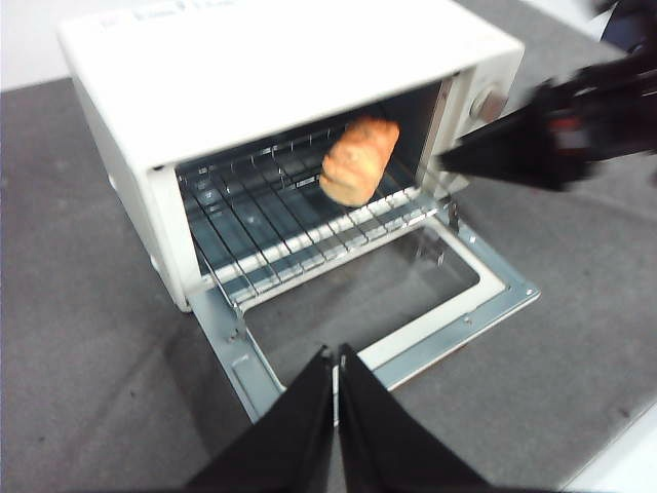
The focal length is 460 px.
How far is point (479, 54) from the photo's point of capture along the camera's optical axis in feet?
1.311

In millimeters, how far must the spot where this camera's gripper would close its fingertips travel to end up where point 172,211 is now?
238

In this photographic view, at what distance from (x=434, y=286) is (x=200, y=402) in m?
0.256

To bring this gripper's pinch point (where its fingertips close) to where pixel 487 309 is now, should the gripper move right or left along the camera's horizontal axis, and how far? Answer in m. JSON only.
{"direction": "right", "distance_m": 0.138}

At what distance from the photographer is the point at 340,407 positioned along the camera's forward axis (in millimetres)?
100

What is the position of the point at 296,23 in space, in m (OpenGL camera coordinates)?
(-0.035, 0.197, -0.413)

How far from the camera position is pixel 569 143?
0.312m

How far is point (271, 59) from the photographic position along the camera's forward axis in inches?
14.60

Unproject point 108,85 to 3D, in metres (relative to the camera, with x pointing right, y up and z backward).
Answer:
(-0.162, 0.115, -0.334)

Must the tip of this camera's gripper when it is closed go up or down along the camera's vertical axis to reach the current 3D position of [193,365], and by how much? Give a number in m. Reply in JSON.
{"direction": "down", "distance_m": 0.076}

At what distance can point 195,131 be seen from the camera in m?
0.308

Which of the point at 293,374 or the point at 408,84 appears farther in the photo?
the point at 293,374

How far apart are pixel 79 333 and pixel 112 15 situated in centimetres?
28.0

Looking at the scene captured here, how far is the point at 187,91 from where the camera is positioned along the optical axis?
0.335 m

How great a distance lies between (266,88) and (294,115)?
3.7cm

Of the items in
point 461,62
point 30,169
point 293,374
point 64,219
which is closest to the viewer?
point 461,62

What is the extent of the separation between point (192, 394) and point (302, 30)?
328mm

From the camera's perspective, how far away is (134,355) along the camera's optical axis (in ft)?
1.375

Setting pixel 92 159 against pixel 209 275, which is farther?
pixel 92 159

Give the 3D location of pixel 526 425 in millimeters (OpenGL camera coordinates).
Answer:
(165, -155, -407)

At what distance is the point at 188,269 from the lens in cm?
38.0

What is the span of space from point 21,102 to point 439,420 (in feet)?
2.181

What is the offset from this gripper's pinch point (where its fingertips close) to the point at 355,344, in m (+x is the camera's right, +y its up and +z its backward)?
(0.018, -0.063, -0.319)

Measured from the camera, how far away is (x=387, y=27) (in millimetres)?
420

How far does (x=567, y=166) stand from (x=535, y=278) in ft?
0.733

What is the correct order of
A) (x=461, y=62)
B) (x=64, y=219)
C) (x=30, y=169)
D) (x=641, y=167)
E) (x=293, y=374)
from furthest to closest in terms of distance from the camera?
1. (x=641, y=167)
2. (x=30, y=169)
3. (x=64, y=219)
4. (x=293, y=374)
5. (x=461, y=62)

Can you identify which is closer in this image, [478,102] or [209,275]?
[209,275]
